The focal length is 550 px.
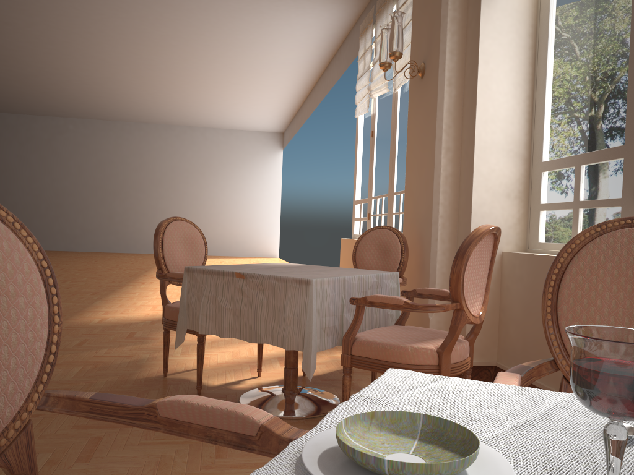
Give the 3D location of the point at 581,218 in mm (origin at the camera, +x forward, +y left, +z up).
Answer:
(2737, -1319, 127)

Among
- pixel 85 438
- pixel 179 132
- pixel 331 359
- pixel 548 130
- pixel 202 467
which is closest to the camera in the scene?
pixel 202 467

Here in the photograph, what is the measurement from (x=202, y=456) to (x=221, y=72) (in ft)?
32.7

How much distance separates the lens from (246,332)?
8.01 ft

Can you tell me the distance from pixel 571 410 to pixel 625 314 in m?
0.59

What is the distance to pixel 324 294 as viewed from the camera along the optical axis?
2.30 meters

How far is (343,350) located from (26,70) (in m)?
11.8

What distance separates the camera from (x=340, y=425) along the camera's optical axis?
474 mm

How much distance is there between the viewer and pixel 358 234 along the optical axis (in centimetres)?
714

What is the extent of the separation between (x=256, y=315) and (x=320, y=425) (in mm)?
1880

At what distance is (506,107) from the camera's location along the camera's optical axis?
125 inches

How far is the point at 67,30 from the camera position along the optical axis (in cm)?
896

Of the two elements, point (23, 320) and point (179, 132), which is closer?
point (23, 320)

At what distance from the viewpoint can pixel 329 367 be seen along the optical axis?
11.7 ft

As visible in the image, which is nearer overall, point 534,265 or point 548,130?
point 534,265

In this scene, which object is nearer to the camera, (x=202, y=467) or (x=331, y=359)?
(x=202, y=467)

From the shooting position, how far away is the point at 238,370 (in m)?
3.37

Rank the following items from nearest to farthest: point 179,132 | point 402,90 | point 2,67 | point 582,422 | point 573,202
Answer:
1. point 582,422
2. point 573,202
3. point 402,90
4. point 2,67
5. point 179,132

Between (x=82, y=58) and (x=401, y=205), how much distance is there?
26.0ft

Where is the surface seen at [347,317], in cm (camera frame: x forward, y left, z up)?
(246, -14, -33)

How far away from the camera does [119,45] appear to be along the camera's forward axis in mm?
9600

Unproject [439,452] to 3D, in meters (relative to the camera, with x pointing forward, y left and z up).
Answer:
(0.47, -0.10, -0.18)

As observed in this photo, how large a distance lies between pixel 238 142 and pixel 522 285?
15.2m
